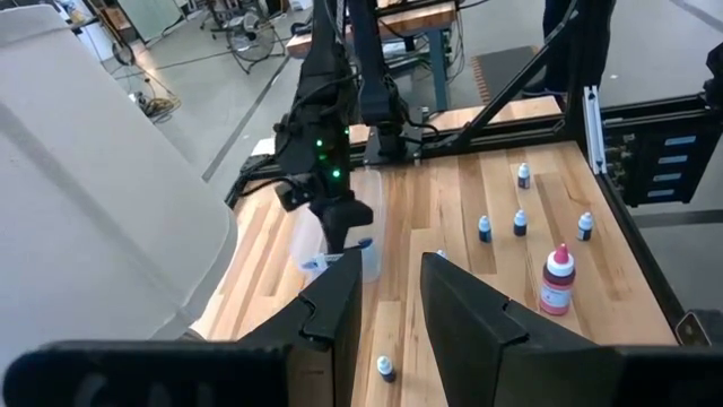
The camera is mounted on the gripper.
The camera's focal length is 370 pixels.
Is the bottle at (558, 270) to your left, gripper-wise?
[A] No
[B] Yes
A
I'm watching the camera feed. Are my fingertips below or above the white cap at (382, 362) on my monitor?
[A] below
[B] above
B
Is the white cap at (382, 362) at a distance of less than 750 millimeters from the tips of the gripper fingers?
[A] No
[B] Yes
B
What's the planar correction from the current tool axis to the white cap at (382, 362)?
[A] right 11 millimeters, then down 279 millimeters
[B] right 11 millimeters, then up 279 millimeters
A
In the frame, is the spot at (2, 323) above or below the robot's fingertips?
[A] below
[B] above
A
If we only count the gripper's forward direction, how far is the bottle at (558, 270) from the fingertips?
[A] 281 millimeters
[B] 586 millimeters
A
